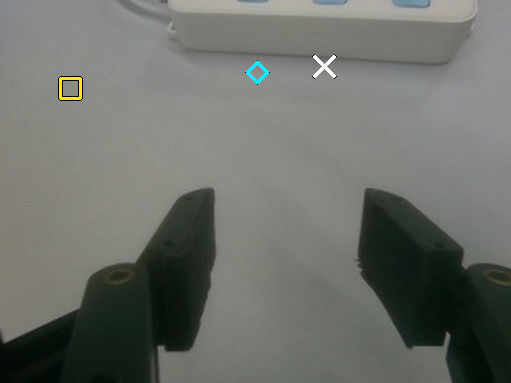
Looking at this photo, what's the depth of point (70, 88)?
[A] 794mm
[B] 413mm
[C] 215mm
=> [C] 215mm
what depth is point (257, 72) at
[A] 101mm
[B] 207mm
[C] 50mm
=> [B] 207mm
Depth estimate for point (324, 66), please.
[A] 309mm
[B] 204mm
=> [B] 204mm
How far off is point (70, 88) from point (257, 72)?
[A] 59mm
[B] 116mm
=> [B] 116mm
